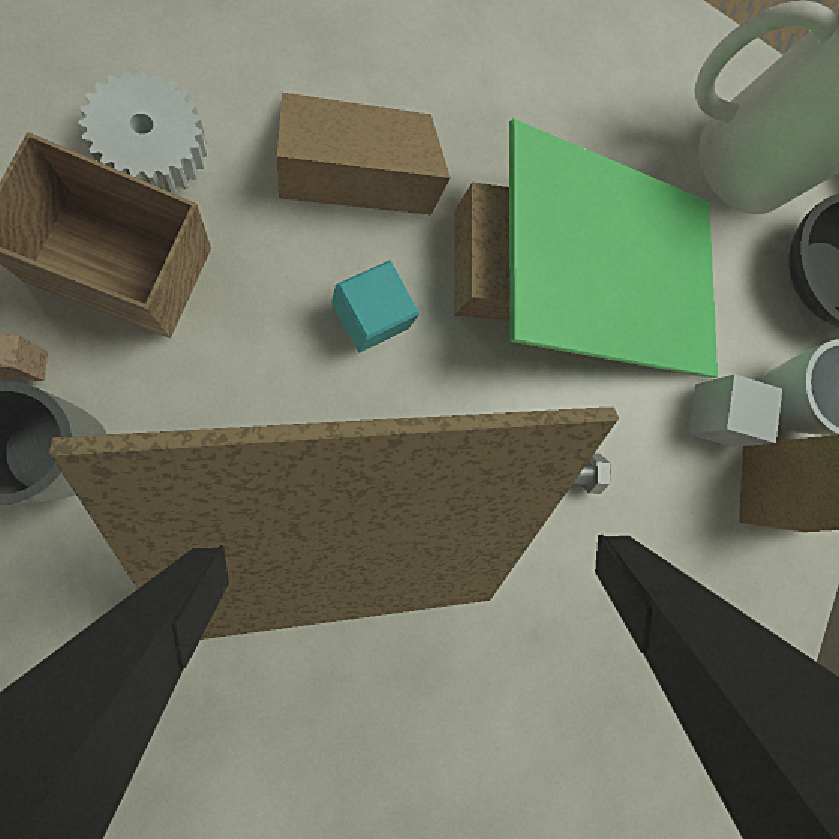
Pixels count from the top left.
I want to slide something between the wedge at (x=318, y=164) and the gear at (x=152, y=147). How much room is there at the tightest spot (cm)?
4 cm.
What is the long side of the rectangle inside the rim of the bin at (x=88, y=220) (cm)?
7 cm.
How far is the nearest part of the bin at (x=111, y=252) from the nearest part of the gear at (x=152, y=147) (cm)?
1 cm.
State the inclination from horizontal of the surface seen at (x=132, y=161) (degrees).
1°.
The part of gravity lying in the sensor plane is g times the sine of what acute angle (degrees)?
14°.
